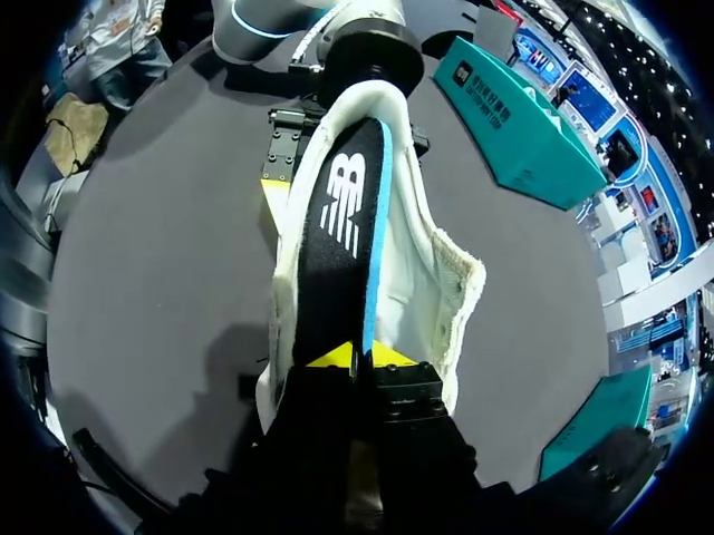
how far away is the insole at (x=340, y=223) from the camera in this shot
A rough figure will do. About 12 centimeters
how far away is the surface at (x=272, y=80) from the camera in this shot
A rough figure will do. About 28 centimeters
how far away is the surface at (x=356, y=62) from the camera in this shot
A rough figure will do. About 12 centimeters
how far away is the surface at (x=378, y=161) from the camera in this shot
A rough figure will do. About 11 centimeters
how far away is the surface at (x=510, y=164) from the camera in this shot
A rough figure will do. About 29 centimeters
how far away is the surface at (x=437, y=234) from the camera in this shot
A rough figure will do. About 12 centimeters
